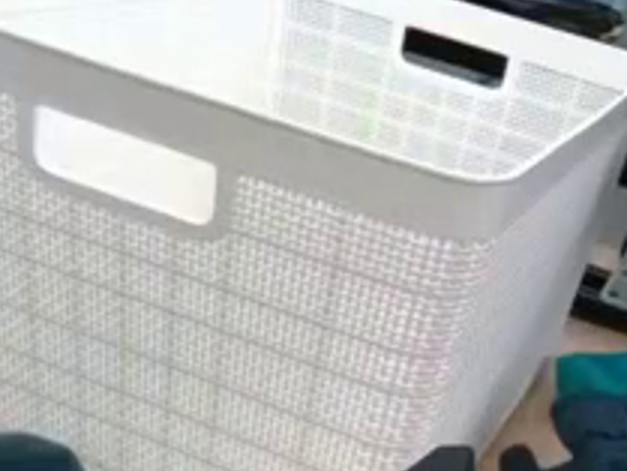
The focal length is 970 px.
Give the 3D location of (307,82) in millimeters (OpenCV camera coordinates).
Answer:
(-1, -113, 755)

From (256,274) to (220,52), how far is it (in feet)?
1.112

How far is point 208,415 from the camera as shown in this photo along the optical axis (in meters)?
0.432

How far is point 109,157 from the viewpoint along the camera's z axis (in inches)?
16.32

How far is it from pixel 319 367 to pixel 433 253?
0.244 ft

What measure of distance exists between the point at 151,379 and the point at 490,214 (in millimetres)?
173

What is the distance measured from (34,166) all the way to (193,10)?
0.267m

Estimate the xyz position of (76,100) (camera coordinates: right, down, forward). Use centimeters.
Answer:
(-8.4, -4.9, 39.9)

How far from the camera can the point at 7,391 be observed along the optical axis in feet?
1.596

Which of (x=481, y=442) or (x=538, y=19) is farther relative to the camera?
(x=538, y=19)

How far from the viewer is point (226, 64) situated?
705 mm

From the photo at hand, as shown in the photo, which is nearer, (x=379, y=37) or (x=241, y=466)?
(x=241, y=466)

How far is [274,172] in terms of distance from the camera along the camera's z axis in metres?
0.369

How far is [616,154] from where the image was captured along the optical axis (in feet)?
1.902

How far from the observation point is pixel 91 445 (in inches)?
18.65

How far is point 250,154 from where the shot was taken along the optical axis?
37.1 cm

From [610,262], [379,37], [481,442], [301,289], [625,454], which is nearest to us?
[301,289]

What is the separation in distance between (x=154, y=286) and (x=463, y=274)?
0.132 m

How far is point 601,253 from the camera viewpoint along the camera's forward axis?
34.47 inches

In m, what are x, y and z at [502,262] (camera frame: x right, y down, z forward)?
(0.076, 0.011, 0.388)

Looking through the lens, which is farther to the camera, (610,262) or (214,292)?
(610,262)

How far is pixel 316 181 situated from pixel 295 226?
21 mm

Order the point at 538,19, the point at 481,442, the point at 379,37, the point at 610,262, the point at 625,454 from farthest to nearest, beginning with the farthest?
the point at 538,19 → the point at 610,262 → the point at 379,37 → the point at 481,442 → the point at 625,454
